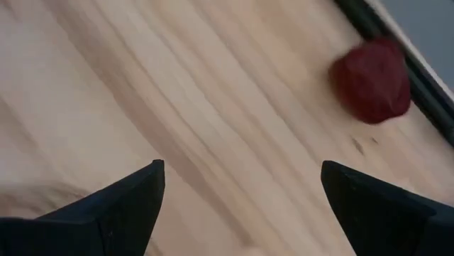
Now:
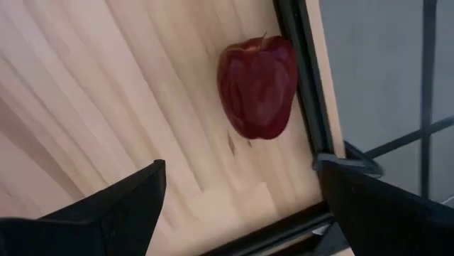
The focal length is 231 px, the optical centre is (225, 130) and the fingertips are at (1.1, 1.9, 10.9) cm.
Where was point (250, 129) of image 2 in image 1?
[378, 108]
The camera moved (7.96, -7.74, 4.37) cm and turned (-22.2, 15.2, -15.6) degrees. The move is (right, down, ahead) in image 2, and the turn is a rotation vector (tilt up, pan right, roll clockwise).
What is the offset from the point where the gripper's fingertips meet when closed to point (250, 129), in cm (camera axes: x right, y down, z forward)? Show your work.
Same point in image 1: (378, 108)
Lens distortion: small
Without the rotation = (378, 108) rotated by (22.2, -15.2, 15.6) degrees = (322, 54)
Disparity in y = 54 − 129 = -75 px
Pixels from centre = 54 − 130 = -76 px
Depth = (focal length × move down − pixels from centre × move ahead) ÷ disparity = (231 × (-7.74) − (-76) × 4.37) ÷ (-75) = (-1787.94 − (-332.12)) ÷ (-75) = -1455.82 ÷ (-75) = 19.4 cm
Right of the camera = (x − centre x) × depth ÷ focal length = (250 − 225) × 19.4 ÷ 231 = 2.1 cm
Down from the camera = (y − centre y) × depth ÷ focal length = (129 − 130) × 19.4 ÷ 231 = -0.1 cm
Offset = (right, down, depth) − fingertips = (2.1, -0.1, 19.4) − (1.1, 1.9, 10.9) = (1.0, -2.0, 8.5) cm
Would closing now pinch that exact spot? no
